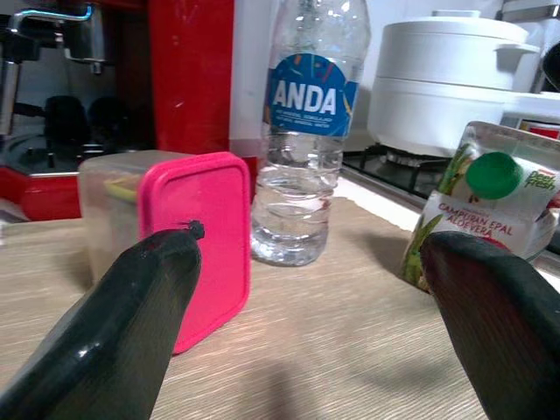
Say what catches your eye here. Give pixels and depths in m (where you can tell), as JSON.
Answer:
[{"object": "green-capped juice carton", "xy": [473, 211], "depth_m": 0.213}, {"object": "tub", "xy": [207, 238]}, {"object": "bottle", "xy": [305, 130], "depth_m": 0.215}]

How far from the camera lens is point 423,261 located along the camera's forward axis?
0.339ft

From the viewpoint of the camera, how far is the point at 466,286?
79 mm

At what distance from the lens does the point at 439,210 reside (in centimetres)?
23.0

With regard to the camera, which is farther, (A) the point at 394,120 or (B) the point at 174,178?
(A) the point at 394,120

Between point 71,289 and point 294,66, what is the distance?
184 mm

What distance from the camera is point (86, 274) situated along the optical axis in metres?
0.220

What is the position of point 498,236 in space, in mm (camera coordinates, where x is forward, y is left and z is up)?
(201, -120, -12)

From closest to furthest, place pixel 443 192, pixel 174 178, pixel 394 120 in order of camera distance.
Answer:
pixel 174 178 → pixel 443 192 → pixel 394 120

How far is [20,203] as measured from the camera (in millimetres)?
260

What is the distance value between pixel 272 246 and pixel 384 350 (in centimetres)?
9.7

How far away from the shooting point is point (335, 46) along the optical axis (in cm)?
19.8

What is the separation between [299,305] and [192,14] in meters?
0.217

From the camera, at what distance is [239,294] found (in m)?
0.199

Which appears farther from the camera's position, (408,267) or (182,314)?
(408,267)

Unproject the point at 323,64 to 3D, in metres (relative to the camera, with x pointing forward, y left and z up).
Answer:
(0.200, -0.021, 0.085)

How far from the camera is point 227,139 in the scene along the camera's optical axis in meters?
0.304

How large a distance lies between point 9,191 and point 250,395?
0.806ft
